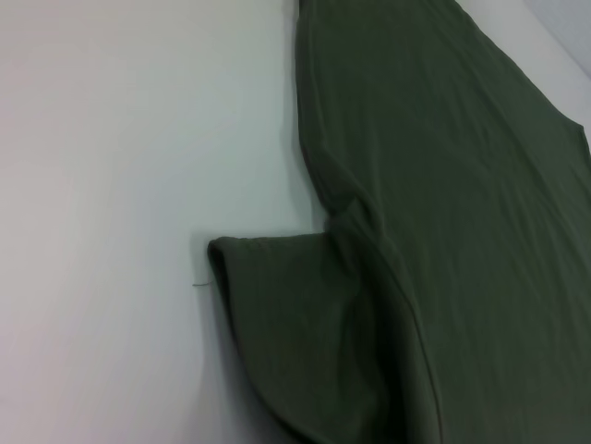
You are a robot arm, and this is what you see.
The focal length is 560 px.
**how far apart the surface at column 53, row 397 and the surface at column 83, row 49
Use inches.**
roughly 5.1 inches

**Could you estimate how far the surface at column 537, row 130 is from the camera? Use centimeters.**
roughly 61.2 centimeters

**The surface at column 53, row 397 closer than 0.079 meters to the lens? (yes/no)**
no

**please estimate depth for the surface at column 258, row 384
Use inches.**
roughly 7.7 inches

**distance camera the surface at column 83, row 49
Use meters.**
roughly 0.213 meters

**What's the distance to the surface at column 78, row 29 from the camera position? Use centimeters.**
roughly 21.7 centimeters

